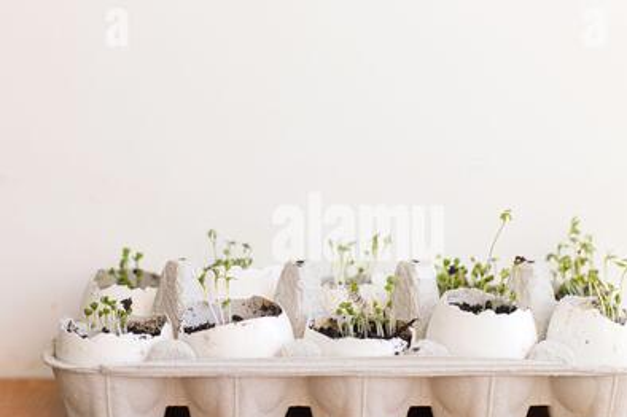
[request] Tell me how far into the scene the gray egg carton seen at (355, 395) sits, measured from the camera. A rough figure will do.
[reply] 67 centimeters.
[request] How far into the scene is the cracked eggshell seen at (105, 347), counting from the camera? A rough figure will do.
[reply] 67 centimeters.
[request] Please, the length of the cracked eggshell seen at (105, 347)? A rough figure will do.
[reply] 5 centimeters.
